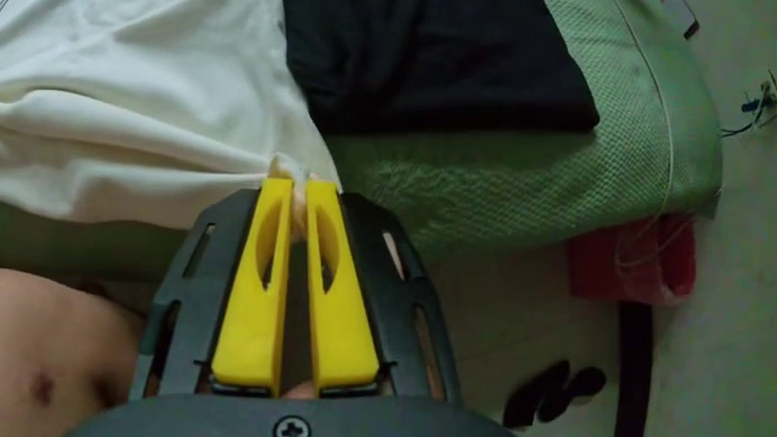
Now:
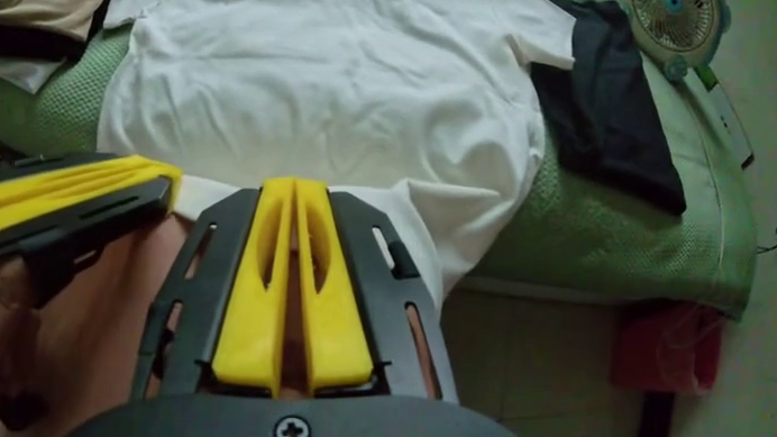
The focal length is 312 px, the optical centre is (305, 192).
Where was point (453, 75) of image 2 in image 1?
[150, 56]
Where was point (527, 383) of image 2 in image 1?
[467, 321]
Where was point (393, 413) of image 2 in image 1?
on the gripper
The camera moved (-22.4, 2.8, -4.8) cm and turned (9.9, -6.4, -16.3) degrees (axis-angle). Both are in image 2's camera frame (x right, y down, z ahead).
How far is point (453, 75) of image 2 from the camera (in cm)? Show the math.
Match in image 1: (150, 56)
Lens distortion: too large to triangulate
Estimated depth ≈ 29.7 cm
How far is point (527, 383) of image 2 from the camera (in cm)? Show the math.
Match in image 1: (467, 321)
Lens distortion: too large to triangulate
Estimated depth ≈ 57.7 cm
